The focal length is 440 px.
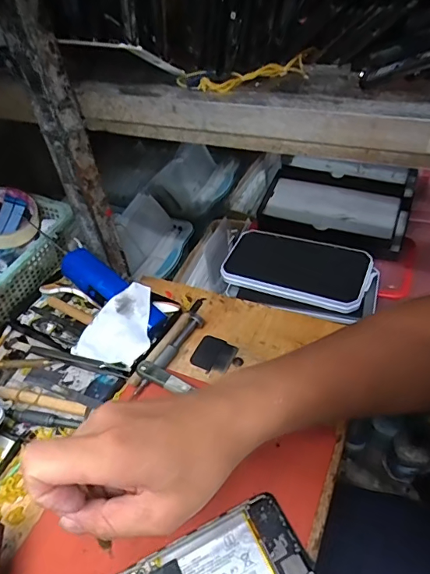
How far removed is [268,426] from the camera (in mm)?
277

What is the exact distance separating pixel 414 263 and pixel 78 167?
1.346 feet

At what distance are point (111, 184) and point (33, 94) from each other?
48.4 cm

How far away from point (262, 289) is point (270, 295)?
12 millimetres

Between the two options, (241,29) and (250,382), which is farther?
(241,29)

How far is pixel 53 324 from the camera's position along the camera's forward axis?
503 millimetres

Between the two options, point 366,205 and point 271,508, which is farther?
point 366,205

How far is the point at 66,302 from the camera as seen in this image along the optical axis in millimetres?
521

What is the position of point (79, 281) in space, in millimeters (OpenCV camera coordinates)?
(-146, -6, 472)

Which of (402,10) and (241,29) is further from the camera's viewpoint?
(241,29)

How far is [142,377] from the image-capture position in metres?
0.43

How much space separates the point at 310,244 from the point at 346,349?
0.28 m

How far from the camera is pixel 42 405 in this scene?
16.74 inches

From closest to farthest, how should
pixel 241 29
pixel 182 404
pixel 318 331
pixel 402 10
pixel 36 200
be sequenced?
pixel 182 404 < pixel 402 10 < pixel 241 29 < pixel 318 331 < pixel 36 200

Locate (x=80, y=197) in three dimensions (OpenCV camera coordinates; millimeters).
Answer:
(-139, -92, 452)

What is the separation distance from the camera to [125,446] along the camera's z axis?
242 millimetres

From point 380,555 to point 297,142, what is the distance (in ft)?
1.37

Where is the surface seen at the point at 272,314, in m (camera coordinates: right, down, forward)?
(0.063, 0.031, 0.486)

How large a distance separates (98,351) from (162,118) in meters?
0.24

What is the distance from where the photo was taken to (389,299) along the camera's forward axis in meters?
0.52

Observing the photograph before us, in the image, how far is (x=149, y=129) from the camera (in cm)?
39.7

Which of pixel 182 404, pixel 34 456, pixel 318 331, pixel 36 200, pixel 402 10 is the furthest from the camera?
pixel 36 200

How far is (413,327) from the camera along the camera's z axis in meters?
0.32
